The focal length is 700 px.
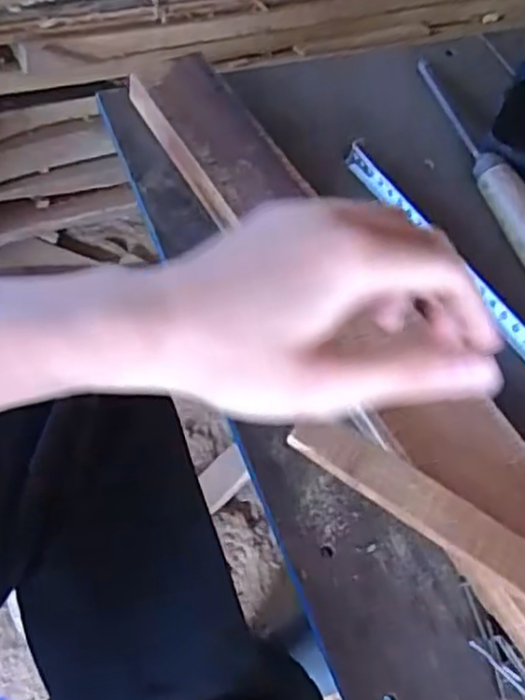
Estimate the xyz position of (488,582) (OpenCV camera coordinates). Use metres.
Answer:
(0.101, 0.107, 0.328)

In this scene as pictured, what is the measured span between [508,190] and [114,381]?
1.002ft

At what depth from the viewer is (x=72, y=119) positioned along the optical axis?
4.161 ft

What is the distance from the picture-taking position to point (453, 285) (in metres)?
0.282

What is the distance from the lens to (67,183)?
1.215 meters

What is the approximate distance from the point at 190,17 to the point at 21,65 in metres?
0.301

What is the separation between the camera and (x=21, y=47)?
1160 mm

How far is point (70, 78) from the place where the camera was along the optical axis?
1175 mm

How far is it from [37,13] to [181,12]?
242 mm

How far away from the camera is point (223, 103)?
0.464 metres

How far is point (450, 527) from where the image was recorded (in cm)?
32.2

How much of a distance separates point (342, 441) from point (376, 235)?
111mm

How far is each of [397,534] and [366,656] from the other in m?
0.060

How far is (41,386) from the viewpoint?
11.20 inches

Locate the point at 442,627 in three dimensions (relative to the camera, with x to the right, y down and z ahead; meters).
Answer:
(0.082, 0.130, 0.332)

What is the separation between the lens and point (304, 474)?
0.359m

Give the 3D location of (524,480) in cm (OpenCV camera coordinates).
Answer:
(12.5, 6.4, 35.0)
